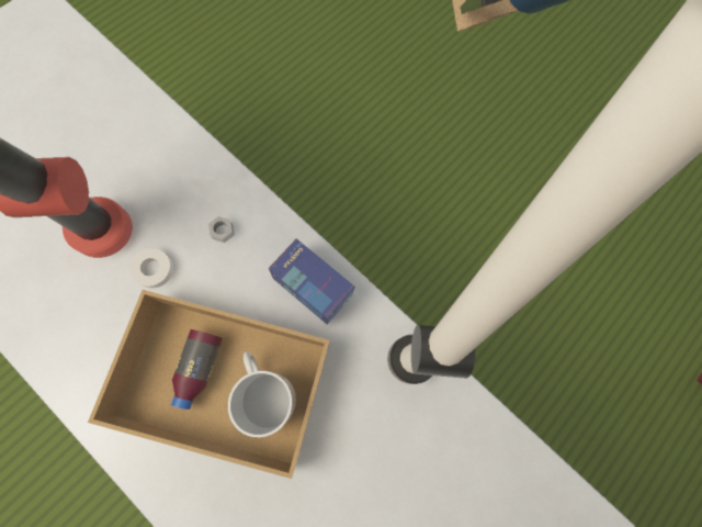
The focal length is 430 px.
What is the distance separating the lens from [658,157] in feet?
0.642

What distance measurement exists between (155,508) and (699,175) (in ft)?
7.512

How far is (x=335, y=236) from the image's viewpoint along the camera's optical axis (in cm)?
165.7

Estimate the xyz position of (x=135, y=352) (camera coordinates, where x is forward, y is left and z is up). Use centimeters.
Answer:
(68.2, 34.4, -14.3)

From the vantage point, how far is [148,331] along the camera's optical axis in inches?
27.89

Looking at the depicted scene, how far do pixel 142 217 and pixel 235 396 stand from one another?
0.375 m

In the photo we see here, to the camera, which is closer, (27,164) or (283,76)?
(27,164)

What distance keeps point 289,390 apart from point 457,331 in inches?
11.18

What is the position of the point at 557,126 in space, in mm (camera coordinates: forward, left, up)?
(1864, -901, 595)

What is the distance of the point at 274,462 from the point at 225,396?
0.131 m

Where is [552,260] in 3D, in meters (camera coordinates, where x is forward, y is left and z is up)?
(0.283, -0.133, 0.002)

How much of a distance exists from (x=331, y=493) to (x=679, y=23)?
0.694 m

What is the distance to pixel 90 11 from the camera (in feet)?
6.102

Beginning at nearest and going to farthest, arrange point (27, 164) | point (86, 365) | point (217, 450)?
point (27, 164) < point (217, 450) < point (86, 365)

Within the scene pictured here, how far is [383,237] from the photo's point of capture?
65.71 inches

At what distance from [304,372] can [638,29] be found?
7.756 feet

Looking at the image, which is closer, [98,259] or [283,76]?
[98,259]

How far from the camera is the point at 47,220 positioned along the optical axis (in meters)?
0.756

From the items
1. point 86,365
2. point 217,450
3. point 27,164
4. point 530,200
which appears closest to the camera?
point 27,164

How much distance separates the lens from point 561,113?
1.883 metres

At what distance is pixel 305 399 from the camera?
701 mm

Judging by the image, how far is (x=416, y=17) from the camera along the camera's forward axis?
6.475 feet

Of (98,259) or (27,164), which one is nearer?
(27,164)
